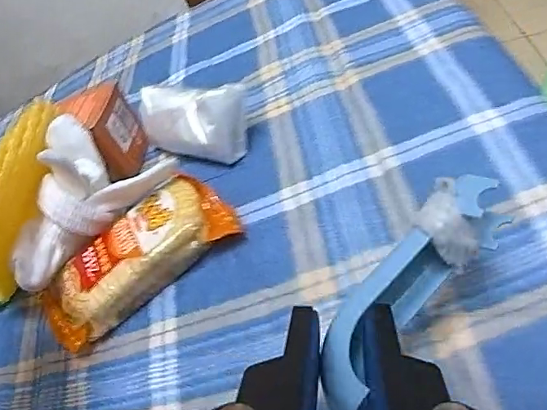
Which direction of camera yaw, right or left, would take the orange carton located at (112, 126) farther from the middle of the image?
right
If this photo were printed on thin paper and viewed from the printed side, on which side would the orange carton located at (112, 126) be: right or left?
left
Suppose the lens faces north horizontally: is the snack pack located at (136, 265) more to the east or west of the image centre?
west
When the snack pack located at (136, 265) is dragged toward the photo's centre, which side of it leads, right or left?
right
